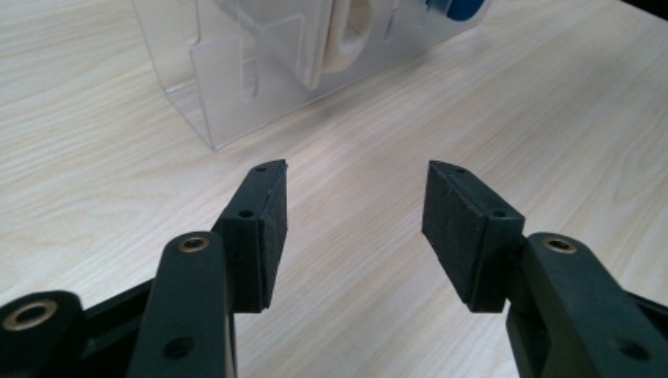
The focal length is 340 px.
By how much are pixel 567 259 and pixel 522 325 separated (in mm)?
17

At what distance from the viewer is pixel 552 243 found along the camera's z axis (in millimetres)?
75

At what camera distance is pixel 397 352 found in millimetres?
151

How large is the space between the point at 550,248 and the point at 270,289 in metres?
0.065

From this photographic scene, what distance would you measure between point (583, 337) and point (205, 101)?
17.5cm

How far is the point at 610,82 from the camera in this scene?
1.002 ft

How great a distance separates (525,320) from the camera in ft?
0.240

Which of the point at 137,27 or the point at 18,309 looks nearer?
the point at 18,309

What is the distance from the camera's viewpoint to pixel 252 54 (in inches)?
6.88

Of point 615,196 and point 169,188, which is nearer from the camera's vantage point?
point 169,188

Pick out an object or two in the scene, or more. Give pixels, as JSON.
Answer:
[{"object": "clear acrylic rack", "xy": [237, 87]}]

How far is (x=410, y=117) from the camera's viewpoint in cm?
24.5

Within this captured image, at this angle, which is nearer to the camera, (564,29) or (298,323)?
(298,323)

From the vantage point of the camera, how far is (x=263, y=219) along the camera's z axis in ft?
0.263

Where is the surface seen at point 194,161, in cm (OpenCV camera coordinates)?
(-8.1, -1.6, 19.9)

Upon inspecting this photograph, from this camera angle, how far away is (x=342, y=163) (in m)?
0.211

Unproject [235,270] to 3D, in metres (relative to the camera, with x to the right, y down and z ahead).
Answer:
(-0.024, 0.019, 0.082)

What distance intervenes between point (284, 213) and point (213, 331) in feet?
0.208
